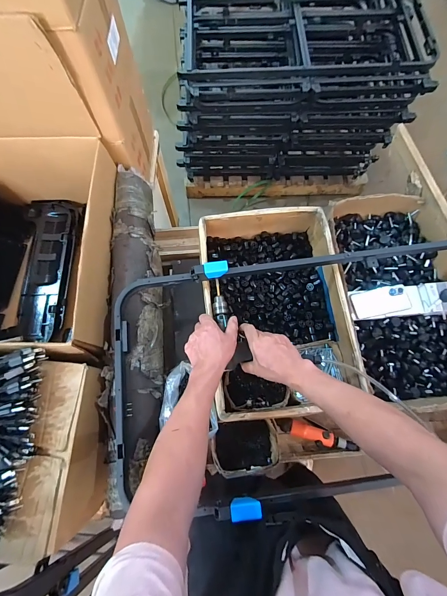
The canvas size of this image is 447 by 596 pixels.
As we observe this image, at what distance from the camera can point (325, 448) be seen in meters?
0.779

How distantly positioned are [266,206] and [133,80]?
44.15 inches

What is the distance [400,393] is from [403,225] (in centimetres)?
51.2

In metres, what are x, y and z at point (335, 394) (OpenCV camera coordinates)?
(0.193, 0.167, 0.498)

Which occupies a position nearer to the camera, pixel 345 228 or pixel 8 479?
pixel 8 479

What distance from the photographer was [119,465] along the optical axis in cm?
57.0

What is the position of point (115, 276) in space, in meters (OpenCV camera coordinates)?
(-0.274, -0.055, 0.734)

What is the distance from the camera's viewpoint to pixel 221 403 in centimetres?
64.7

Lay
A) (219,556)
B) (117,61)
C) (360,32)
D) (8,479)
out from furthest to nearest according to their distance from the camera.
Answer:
(360,32) > (117,61) > (8,479) > (219,556)

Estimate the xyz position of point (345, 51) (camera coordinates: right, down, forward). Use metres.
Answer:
(0.692, -1.400, 1.642)

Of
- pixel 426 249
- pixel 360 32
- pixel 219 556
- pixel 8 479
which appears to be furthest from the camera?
pixel 360 32

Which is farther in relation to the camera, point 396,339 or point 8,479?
point 396,339

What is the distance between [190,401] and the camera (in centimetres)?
49.8

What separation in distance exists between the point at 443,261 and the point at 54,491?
1.098 meters

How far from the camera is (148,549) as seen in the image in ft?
1.077

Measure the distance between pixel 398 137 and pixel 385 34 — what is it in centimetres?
104.1

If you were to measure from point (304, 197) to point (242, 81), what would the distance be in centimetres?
79.2

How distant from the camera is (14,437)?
558 mm

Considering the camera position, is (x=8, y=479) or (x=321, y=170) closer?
(x=8, y=479)

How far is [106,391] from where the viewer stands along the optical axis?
646 mm

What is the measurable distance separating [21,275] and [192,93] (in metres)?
0.955

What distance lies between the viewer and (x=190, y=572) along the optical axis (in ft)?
1.882

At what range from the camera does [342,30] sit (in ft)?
5.268
